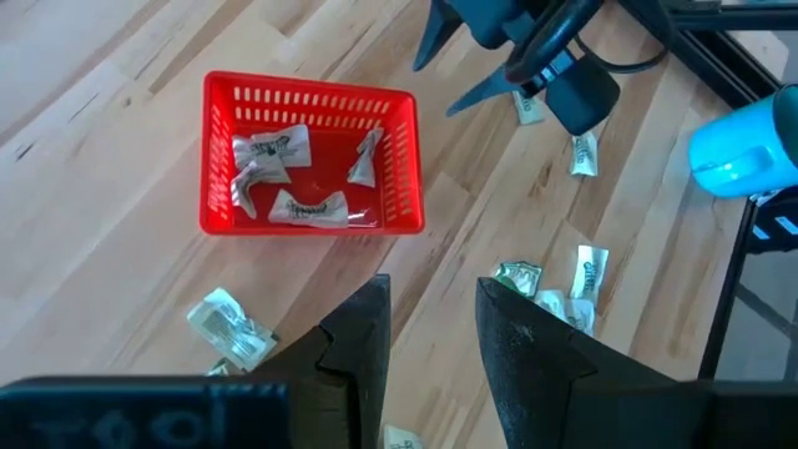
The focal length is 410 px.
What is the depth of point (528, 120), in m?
0.422
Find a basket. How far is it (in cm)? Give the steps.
Pixel: (256, 104)
Edges: (202, 153), (418, 153)
Size in pixels = 418 - 202 = 216 px
Physical size: about 15.0 cm
Distance from the camera = focal length * physical size / size in pixels = 410 * 15.0 / 216 = 28.5 cm
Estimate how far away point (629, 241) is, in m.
0.440
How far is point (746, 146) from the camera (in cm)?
43.4
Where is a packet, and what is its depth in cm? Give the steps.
Pixel: (328, 213)
Edges: (272, 207), (347, 210)
Size in pixels = sqrt((347 - 272)^2 + (210 - 207)^2) = 75 px
Physical size: about 5.9 cm
Distance from the camera = focal length * physical size / size in pixels = 410 * 5.9 / 75 = 32.3 cm
